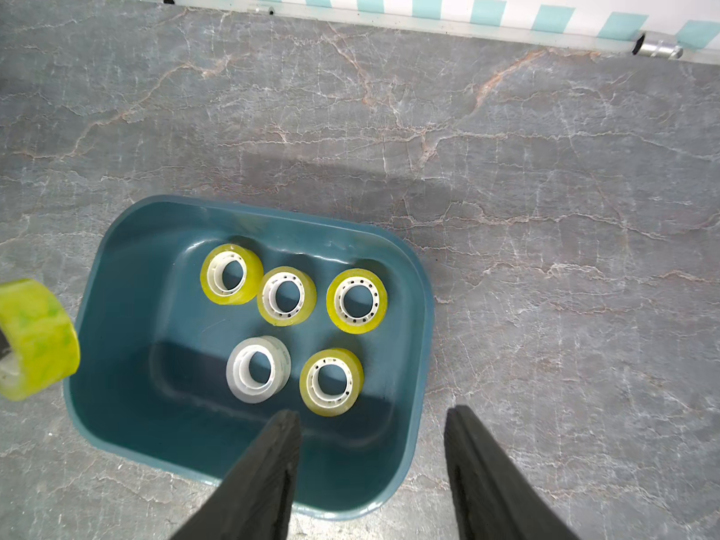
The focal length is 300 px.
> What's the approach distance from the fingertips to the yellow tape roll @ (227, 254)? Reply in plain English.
In the pointing direction, the distance still to close between the jaws and the yellow tape roll @ (227, 254) is 6.6 in.
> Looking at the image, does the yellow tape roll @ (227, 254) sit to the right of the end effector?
no
